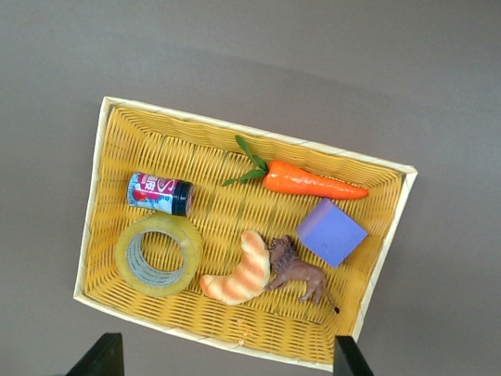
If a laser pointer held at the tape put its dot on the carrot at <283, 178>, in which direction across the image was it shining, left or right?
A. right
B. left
A

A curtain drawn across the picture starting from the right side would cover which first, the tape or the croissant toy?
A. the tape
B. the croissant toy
B

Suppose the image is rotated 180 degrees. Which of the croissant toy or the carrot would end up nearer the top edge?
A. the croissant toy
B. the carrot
A

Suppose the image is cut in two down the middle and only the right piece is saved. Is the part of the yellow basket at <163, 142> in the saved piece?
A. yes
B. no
B

